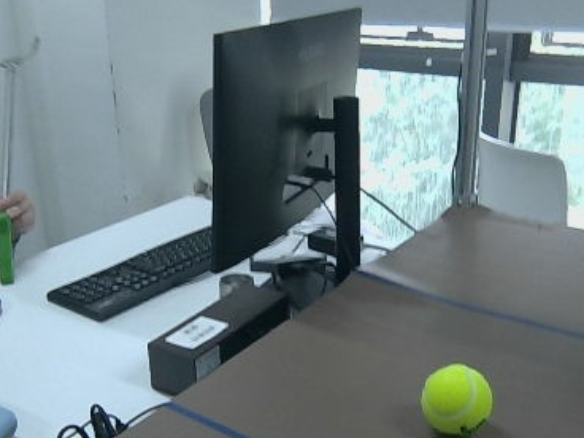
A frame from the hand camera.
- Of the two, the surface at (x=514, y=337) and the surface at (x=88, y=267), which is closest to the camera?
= surface at (x=514, y=337)
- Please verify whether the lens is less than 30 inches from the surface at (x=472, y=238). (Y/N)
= N
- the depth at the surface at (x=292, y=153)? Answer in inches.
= 45.5
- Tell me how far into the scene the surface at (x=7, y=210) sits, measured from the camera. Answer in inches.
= 51.1
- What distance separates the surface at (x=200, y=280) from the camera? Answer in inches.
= 49.7
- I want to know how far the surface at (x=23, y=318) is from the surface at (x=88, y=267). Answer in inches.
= 7.7
